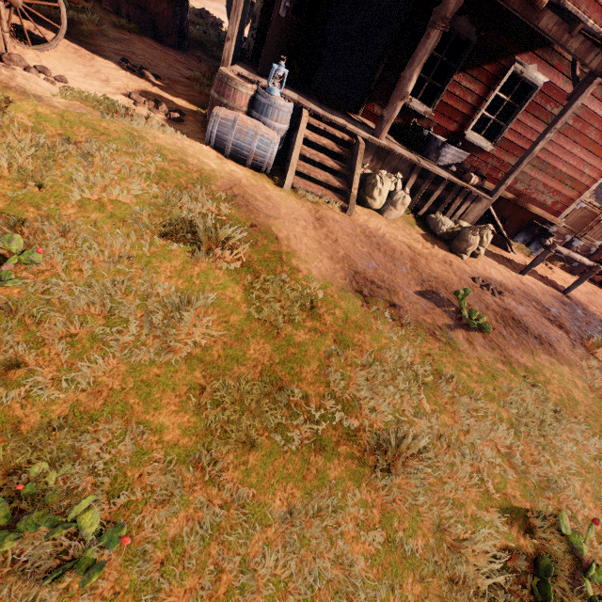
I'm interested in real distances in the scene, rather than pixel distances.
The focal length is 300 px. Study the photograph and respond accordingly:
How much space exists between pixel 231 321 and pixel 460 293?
319cm

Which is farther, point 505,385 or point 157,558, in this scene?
point 505,385

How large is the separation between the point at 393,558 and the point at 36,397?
2801mm

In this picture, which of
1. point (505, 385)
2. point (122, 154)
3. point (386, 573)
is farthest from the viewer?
point (505, 385)

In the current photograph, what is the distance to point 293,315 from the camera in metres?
3.06

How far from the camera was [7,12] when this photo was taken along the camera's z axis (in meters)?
5.16

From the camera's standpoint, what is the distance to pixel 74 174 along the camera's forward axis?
115 inches

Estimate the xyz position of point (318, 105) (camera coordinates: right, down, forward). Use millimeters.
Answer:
(350, -3921, 6047)

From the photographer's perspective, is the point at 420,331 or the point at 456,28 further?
the point at 456,28

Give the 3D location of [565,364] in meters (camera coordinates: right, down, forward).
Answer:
(4.24, 1.02, 4.82)

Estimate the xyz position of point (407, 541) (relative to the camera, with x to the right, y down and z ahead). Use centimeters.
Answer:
(82, 185, 232)

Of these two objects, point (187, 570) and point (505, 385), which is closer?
point (187, 570)

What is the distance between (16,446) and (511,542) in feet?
12.6

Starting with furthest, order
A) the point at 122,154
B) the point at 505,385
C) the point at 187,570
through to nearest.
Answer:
the point at 505,385 > the point at 122,154 > the point at 187,570

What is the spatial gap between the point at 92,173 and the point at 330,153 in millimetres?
4474

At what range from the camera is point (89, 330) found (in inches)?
93.7

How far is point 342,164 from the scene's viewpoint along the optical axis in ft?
18.6

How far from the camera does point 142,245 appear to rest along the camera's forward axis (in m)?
2.90

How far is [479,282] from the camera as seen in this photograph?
18.6ft

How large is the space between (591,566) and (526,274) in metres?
6.44

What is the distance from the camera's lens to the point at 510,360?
4246 mm

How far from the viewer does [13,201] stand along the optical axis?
264 cm

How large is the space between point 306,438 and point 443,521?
1.31 m
